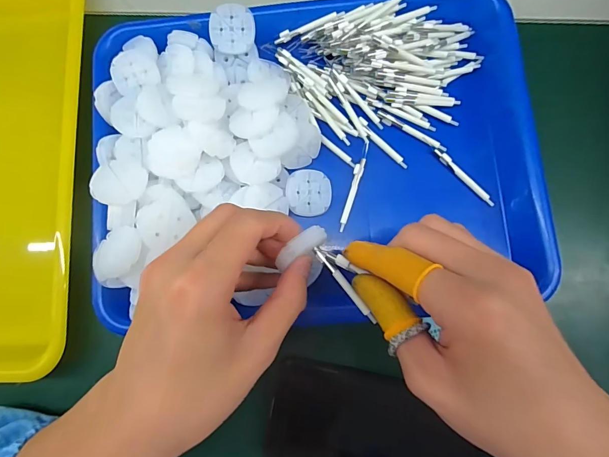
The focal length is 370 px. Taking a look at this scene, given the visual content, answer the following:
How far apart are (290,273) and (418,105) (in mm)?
180

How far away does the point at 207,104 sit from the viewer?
248 mm

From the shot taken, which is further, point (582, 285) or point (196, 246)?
point (582, 285)

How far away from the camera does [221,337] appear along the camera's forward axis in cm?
17.0

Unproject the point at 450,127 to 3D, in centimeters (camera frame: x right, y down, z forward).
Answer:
(11.4, -8.0, 30.0)

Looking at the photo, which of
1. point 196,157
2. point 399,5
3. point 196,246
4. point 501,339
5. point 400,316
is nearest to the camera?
point 501,339

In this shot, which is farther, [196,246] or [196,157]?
[196,157]

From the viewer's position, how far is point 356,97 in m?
0.29

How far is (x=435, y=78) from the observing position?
0.983ft

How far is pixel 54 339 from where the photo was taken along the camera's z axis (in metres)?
0.26

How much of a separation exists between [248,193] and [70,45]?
194 millimetres

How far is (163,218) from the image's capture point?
9.26 inches

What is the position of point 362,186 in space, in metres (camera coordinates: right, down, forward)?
(0.044, -0.034, 0.295)

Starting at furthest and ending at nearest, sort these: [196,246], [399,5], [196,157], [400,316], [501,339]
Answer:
[399,5] > [196,157] > [400,316] > [196,246] > [501,339]

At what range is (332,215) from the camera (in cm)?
29.1

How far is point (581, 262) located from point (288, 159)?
9.38 inches

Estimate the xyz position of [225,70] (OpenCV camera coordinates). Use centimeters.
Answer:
(-6.3, -12.4, 28.2)

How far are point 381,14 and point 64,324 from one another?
0.33 m

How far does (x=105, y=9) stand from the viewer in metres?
0.30

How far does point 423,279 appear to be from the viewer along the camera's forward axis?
181mm

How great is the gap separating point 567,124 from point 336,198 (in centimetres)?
22.2

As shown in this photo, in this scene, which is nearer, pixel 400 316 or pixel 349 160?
pixel 400 316

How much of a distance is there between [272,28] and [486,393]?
0.28 metres
